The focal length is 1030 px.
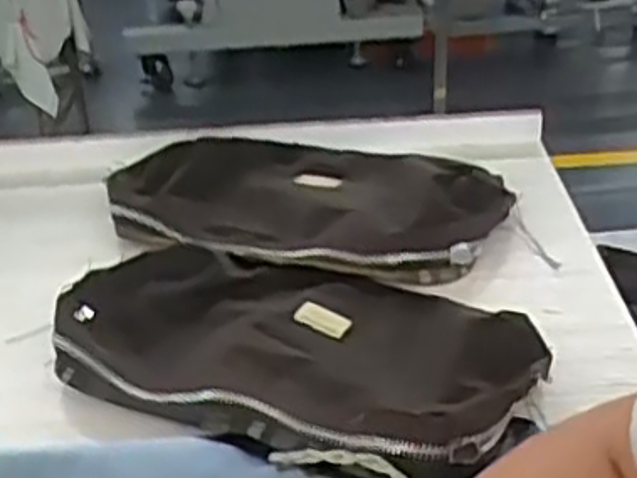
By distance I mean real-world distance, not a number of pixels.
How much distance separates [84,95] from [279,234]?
215.4 cm

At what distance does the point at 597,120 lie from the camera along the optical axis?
2.740 metres

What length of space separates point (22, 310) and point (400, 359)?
0.735 feet

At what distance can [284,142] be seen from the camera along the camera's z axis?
756mm

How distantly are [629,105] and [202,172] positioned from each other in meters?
2.201

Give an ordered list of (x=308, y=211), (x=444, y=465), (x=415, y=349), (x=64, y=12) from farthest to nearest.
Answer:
(x=64, y=12), (x=308, y=211), (x=415, y=349), (x=444, y=465)

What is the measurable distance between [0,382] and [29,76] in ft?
5.935

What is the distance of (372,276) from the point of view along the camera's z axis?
1.946 feet

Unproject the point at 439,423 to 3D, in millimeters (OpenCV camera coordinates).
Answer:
(52, 79, 438)

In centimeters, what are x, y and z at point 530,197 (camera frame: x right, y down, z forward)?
(13.6, -2.6, 66.1)

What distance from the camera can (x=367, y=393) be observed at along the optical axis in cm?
48.8

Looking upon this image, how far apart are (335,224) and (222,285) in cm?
8.4

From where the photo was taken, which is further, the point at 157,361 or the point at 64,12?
the point at 64,12

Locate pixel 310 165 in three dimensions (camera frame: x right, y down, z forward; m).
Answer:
(-0.006, -0.052, 0.725)

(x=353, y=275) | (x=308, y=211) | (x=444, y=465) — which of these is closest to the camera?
(x=444, y=465)

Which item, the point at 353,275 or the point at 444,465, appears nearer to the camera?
the point at 444,465

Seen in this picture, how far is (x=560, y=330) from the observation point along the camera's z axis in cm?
53.8

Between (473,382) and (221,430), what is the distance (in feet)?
0.394

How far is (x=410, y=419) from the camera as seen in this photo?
17.65 inches

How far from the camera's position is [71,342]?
0.524 m

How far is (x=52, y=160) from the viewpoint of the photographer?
2.514ft

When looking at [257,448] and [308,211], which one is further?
[308,211]

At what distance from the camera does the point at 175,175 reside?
696 millimetres
